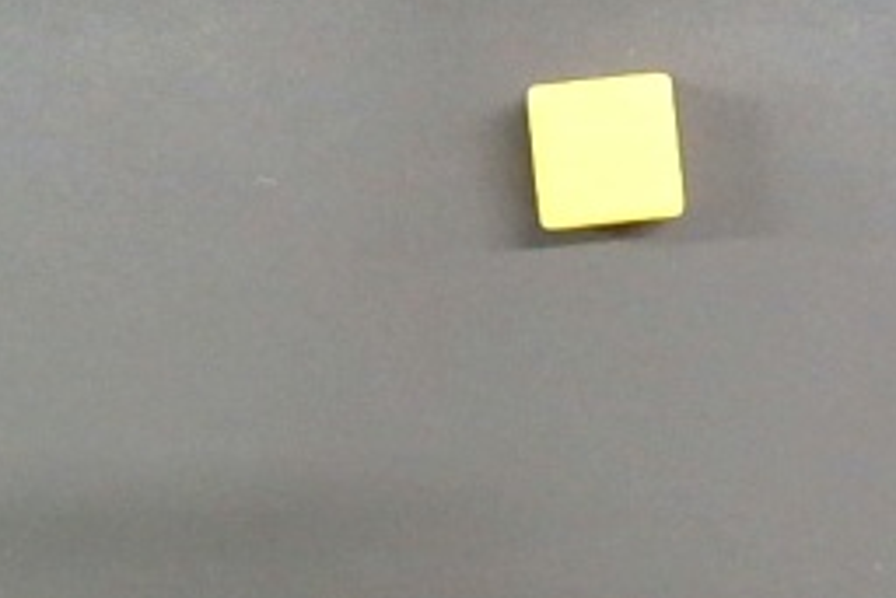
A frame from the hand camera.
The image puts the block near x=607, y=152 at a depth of 460 mm.
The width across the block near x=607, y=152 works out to 51 mm.
